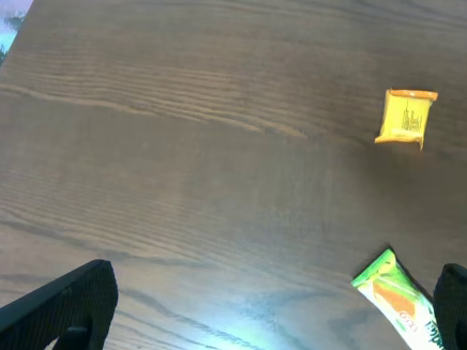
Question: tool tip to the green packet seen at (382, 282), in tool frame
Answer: right 12.0 centimeters, then down 21.4 centimeters, then forward 20.7 centimeters

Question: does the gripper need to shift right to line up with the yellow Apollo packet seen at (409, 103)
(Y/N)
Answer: Y

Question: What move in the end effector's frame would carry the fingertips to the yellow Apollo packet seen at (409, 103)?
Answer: right 16.9 centimeters, then down 5.6 centimeters, then forward 34.4 centimeters

